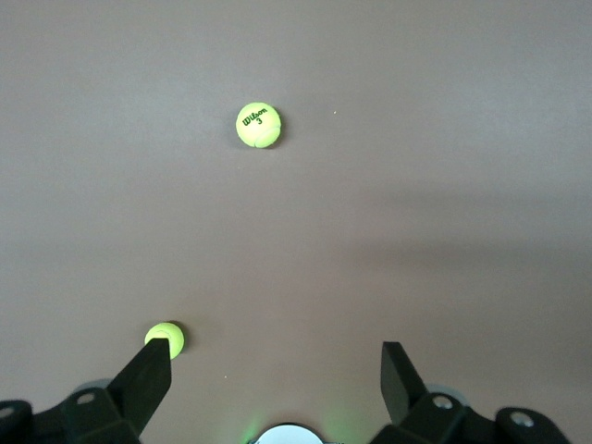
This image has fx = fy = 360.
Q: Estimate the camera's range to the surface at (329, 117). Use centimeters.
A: 58.6
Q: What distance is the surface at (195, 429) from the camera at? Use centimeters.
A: 72.7
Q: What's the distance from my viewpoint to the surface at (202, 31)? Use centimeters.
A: 56.8
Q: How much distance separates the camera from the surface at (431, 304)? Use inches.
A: 25.3
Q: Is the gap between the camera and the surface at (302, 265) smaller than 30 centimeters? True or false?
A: false
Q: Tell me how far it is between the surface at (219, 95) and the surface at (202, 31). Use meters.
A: 0.101
